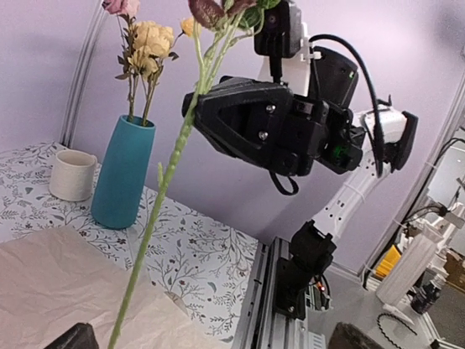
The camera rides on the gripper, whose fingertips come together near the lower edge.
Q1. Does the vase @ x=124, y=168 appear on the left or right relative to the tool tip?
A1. That's left.

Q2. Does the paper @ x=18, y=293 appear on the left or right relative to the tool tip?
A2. That's left.

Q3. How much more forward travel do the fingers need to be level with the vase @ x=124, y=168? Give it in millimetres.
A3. About 406 millimetres, forward only.

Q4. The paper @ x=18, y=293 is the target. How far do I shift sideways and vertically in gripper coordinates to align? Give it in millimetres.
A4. Move the gripper 270 millimetres to the left and 169 millimetres down.

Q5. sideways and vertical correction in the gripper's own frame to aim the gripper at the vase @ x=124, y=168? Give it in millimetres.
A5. The in-plane displacement from the gripper axis to the vase @ x=124, y=168 amounts to 159 millimetres to the left and 78 millimetres down.

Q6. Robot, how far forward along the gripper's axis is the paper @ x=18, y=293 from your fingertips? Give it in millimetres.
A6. Close to 167 millimetres.

